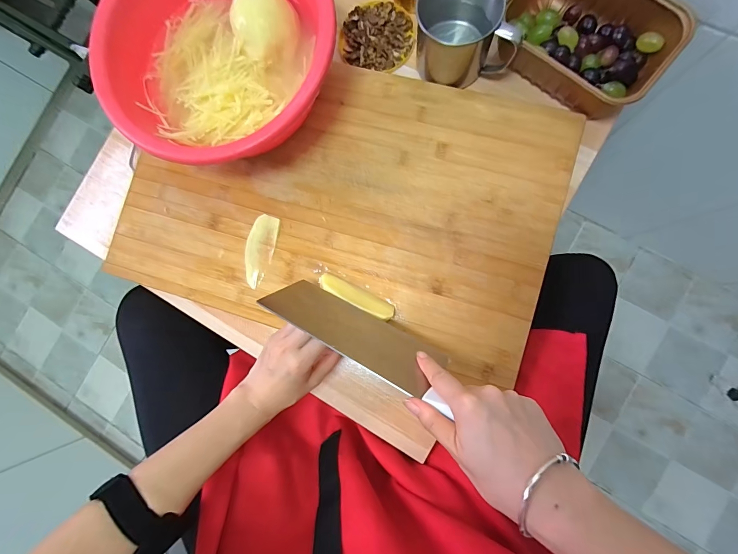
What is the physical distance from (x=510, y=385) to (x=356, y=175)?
30.7 cm

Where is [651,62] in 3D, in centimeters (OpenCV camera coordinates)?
(32.7, -24.8, 38.7)

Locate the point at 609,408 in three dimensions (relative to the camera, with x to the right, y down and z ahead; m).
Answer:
(0.604, 0.329, 0.838)

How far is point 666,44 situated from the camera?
36.9cm

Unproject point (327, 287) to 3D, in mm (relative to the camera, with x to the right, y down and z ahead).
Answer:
(-48, 12, 382)

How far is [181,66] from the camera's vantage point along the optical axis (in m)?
0.422

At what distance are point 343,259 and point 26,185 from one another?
148.8 cm

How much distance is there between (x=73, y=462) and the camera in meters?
0.906

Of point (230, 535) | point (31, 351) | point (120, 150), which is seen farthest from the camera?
point (31, 351)

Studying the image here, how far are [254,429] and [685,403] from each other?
1025mm

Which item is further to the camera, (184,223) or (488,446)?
(184,223)

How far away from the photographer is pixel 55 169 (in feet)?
3.963

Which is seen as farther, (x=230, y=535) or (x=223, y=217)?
(x=223, y=217)

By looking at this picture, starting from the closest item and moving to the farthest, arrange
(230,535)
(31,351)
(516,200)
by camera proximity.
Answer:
(230,535), (516,200), (31,351)

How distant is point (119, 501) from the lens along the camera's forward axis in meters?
0.251

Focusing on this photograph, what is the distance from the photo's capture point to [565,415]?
37.8cm

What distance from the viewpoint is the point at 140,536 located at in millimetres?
256

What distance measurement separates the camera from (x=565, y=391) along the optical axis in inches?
15.09

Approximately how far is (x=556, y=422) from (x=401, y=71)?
18.47 inches

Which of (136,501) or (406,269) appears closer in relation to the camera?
(136,501)

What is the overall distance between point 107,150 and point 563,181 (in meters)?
0.614

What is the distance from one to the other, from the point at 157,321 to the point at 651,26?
732 mm

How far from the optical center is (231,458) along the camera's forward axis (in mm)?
370
